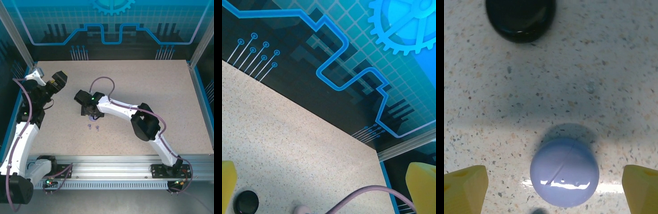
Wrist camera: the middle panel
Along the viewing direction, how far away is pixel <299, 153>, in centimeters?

53.3 cm

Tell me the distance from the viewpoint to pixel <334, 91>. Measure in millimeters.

636 mm

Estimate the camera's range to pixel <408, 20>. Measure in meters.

0.480 m

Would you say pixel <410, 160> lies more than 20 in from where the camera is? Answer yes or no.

yes

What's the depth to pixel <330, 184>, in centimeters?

56.4 cm

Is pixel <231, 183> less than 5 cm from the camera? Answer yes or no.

no

